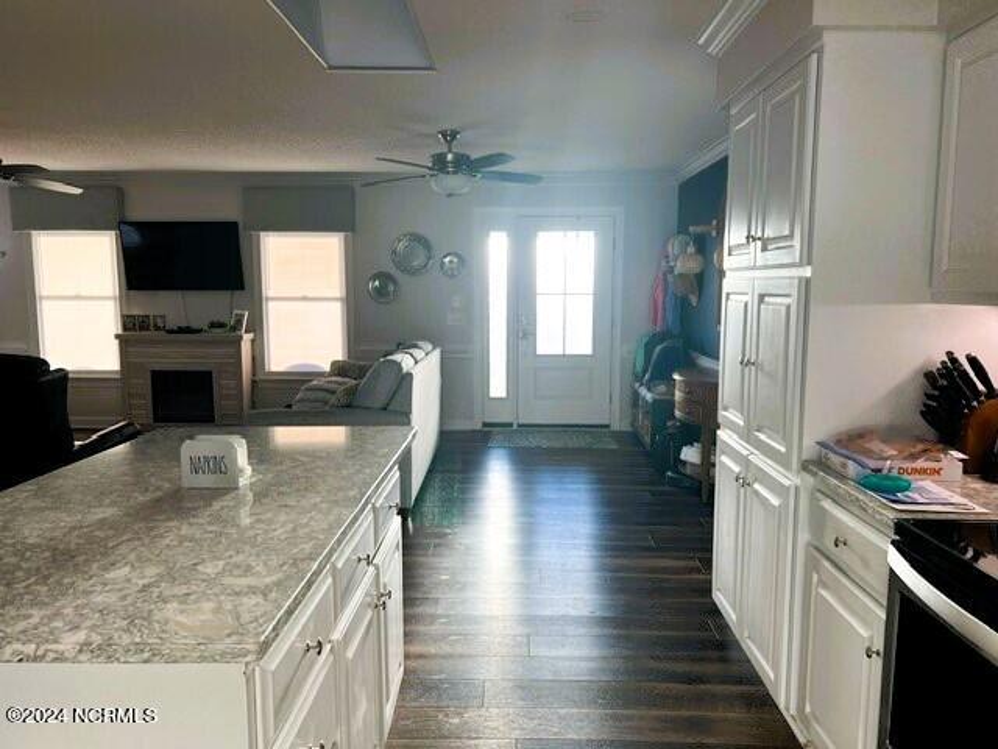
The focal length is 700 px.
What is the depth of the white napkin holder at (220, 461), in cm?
173.5
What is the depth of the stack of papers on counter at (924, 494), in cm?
173.7
